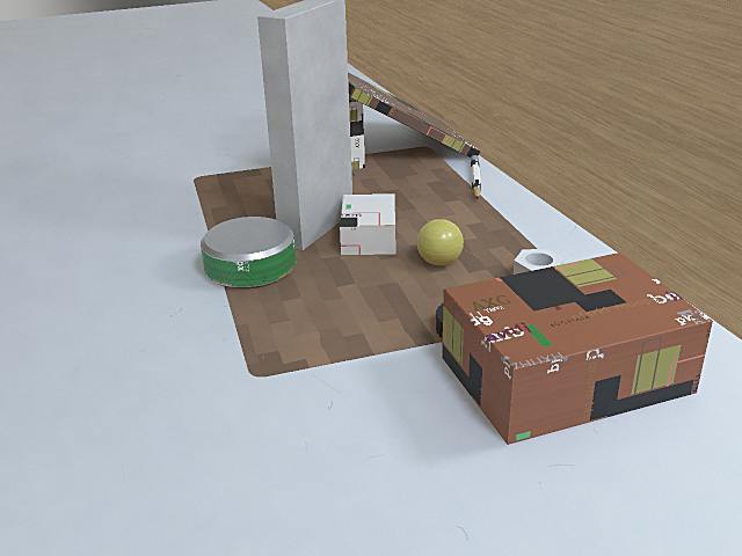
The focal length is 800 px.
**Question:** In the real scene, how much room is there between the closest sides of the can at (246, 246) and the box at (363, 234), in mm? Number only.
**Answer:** 44

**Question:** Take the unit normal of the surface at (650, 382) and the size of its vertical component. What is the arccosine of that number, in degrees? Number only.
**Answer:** 90

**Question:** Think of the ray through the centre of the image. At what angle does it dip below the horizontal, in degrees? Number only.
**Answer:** 30

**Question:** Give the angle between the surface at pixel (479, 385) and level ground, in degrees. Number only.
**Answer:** 90

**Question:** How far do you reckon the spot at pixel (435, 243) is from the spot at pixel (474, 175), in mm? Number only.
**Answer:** 214

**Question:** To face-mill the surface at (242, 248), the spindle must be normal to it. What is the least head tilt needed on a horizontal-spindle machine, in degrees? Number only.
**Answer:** 89

